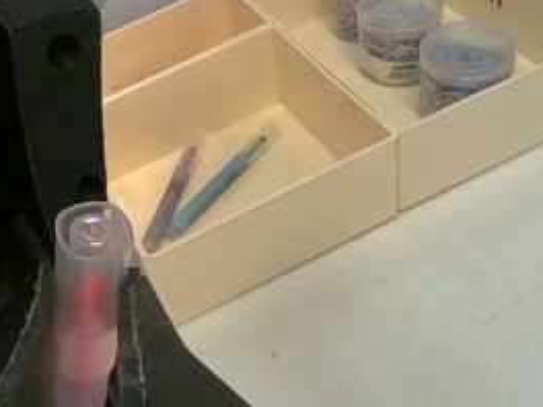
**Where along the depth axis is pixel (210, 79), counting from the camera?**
0.579 m

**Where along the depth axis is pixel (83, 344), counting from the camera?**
0.145 m

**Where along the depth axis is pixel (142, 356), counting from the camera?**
0.101 m

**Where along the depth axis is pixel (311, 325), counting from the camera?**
0.485 m

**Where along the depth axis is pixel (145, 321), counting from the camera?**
0.117 m

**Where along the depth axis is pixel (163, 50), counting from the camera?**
0.635 m

